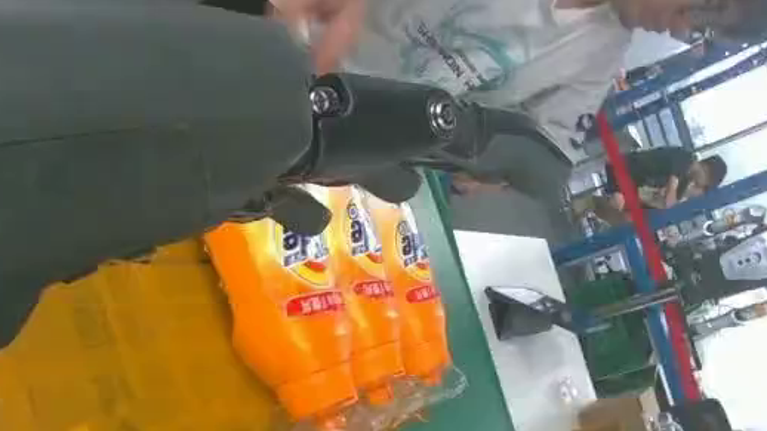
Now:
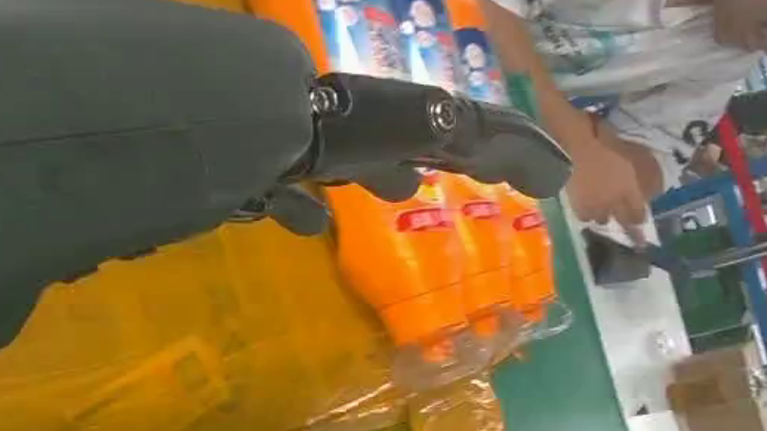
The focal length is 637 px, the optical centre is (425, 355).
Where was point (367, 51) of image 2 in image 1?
hidden
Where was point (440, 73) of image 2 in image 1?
hidden
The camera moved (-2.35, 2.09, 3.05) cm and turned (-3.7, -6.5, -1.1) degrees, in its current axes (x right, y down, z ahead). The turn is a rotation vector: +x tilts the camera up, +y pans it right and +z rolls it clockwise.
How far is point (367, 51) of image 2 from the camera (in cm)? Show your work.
In image 1: hidden, so can't triangulate
Estimated depth ≈ 40.4 cm
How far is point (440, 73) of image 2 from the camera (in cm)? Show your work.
In image 1: hidden, so can't triangulate
Estimated depth ≈ 44.6 cm
